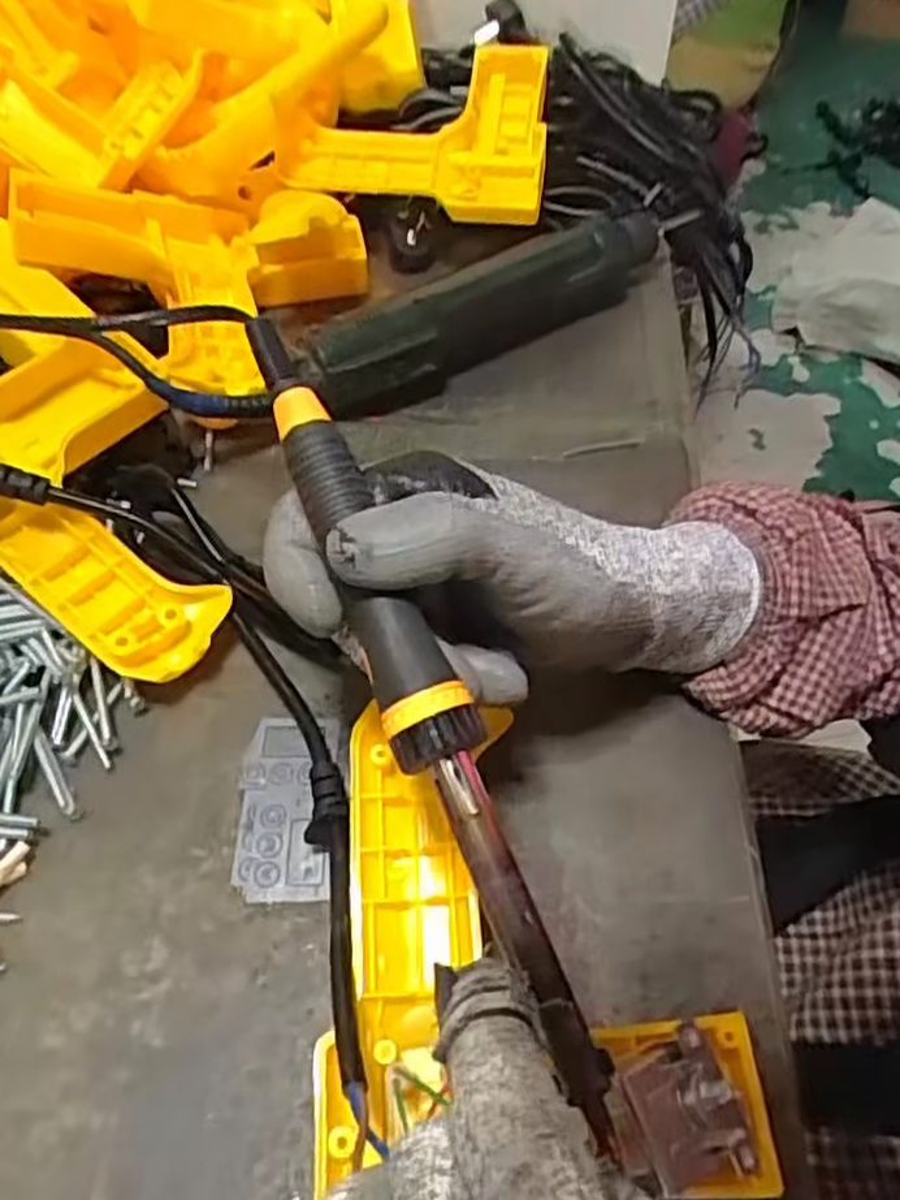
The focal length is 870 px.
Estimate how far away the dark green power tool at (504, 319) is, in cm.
45.7
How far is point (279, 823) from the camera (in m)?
0.309
